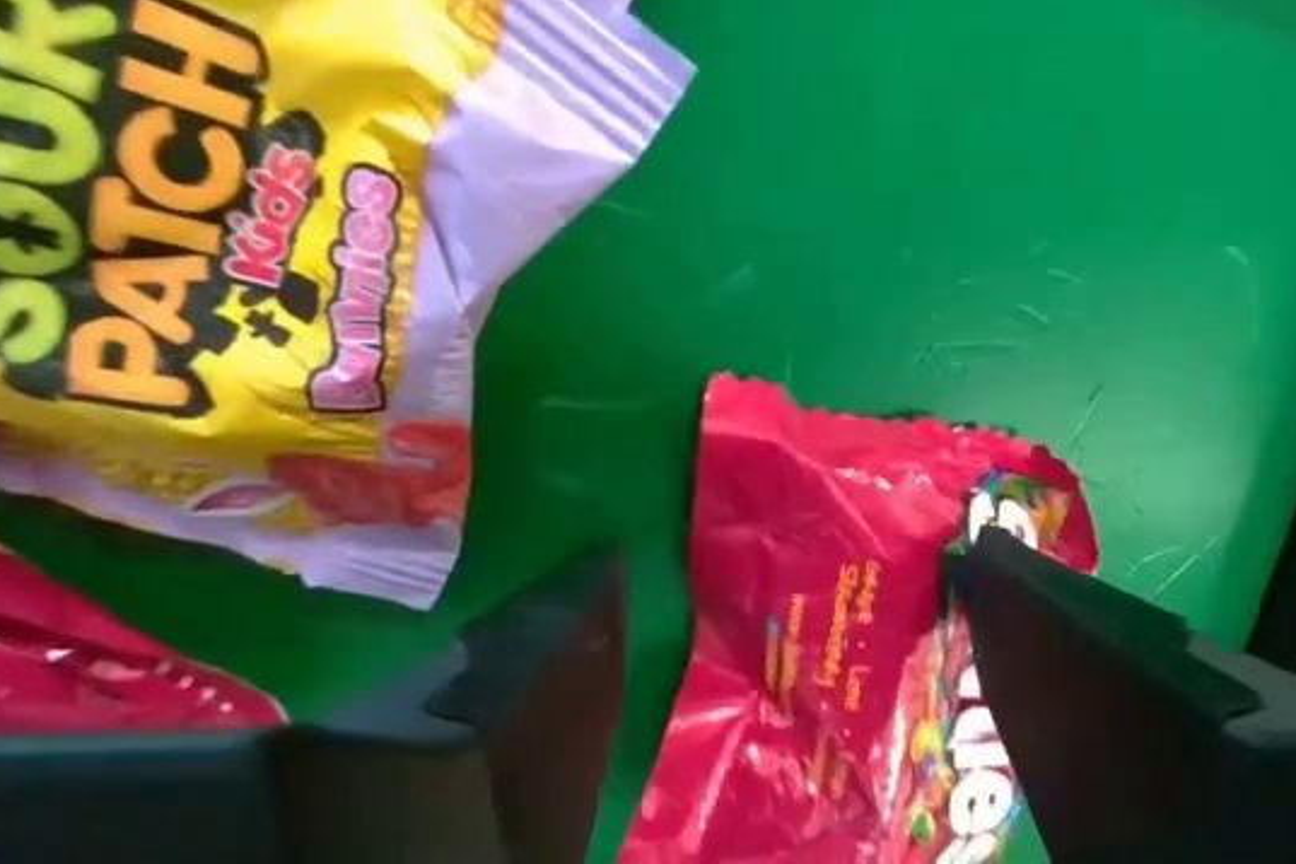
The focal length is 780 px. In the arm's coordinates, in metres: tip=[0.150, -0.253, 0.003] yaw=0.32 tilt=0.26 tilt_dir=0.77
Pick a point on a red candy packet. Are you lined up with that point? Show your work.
Red candy packet: pixel (833, 759)
Going straight down, the gripper lands at: (808, 563)
Error right in the picture ≈ 0.000 m
Error up in the picture ≈ -0.024 m
Picture right, in the arm's axes = (cos(yaw), sin(yaw)) = (cos(0.32), sin(0.32)) = (0.949, 0.315)
Picture up, in the arm's axes = (-sin(yaw), cos(yaw)) = (-0.315, 0.949)
Move = error right × picture right + error up × picture up = 0.000 × (0.949, 0.315) + (-0.024) × (-0.315, 0.949) = (0.008, -0.023) m
New position = tip + move = (0.150, -0.253) + (0.008, -0.023) = (0.158, -0.276) m
Distance to move = √(0.008² + (-0.023)²) = 0.024 m
Lined up (within 0.02 m)? 0.024 ≥ 0.02, so no
